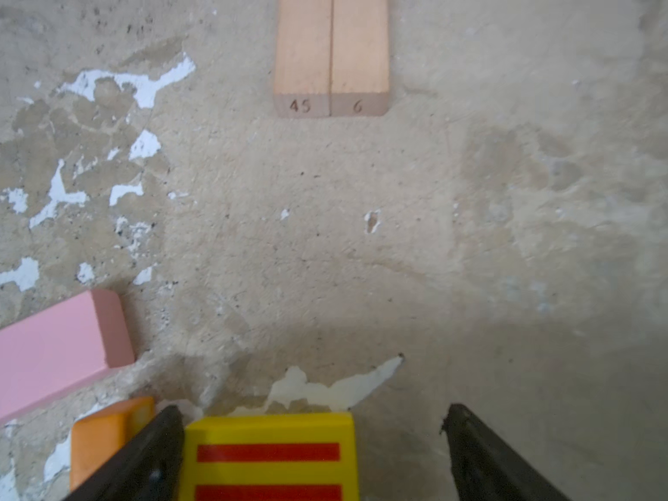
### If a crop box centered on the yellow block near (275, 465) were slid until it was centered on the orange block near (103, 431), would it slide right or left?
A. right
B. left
B

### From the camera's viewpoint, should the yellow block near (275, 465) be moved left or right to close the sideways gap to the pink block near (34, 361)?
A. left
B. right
A

